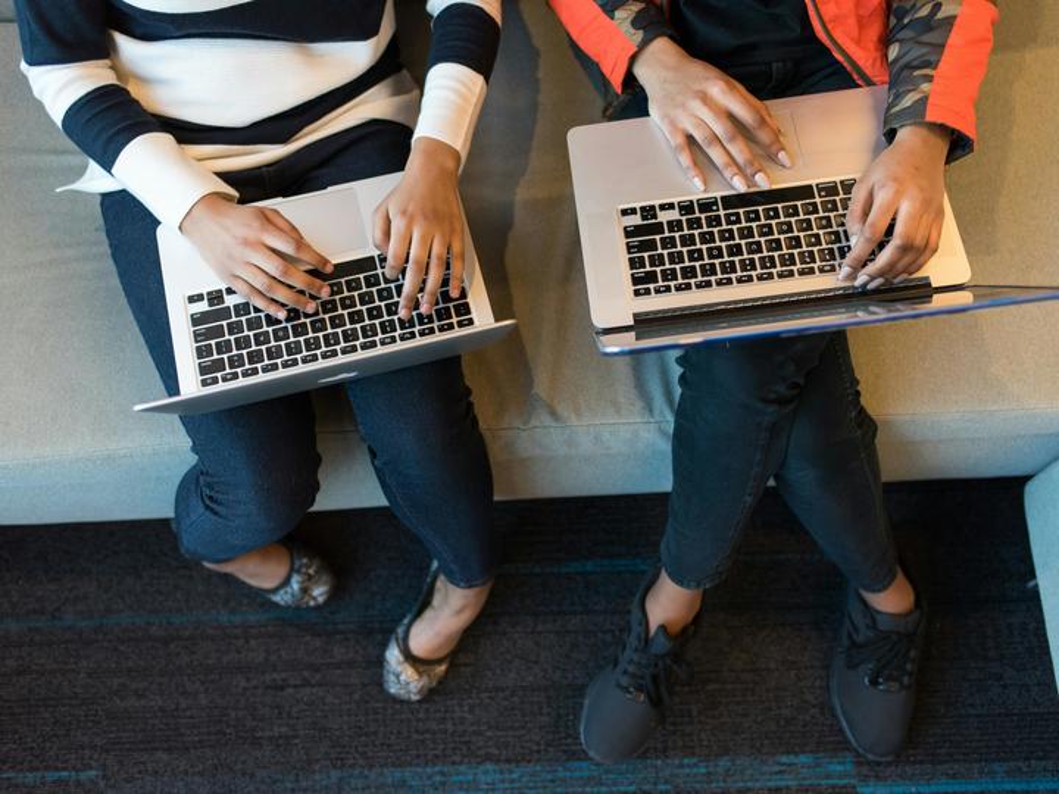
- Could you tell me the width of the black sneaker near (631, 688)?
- 0.09 meters
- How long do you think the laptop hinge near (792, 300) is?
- 0.30 meters
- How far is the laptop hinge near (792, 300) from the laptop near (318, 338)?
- 0.47 meters
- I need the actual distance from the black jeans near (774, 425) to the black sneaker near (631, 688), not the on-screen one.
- 0.42 meters
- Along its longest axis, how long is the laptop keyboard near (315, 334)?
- 0.27 meters
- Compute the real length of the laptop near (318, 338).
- 0.31 meters
